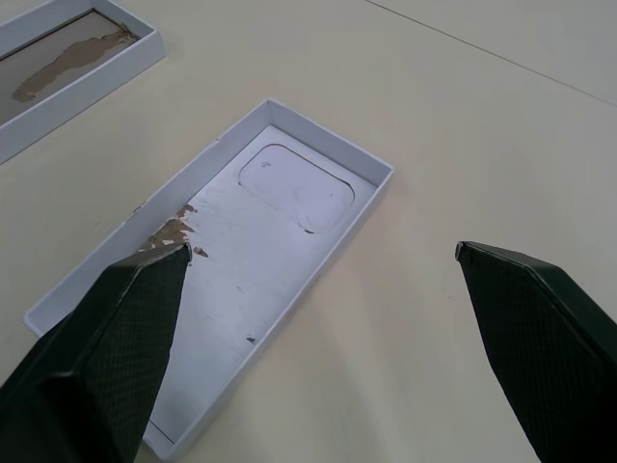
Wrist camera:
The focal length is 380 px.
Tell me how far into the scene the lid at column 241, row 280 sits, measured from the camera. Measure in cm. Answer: 22 cm.
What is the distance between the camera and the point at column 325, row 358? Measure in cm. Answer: 20 cm.
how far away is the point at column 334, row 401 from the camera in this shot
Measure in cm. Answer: 18 cm.
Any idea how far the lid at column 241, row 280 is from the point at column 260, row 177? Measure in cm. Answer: 7 cm.
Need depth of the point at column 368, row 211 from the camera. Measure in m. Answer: 0.23 m.
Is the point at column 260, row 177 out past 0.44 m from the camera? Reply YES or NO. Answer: NO.
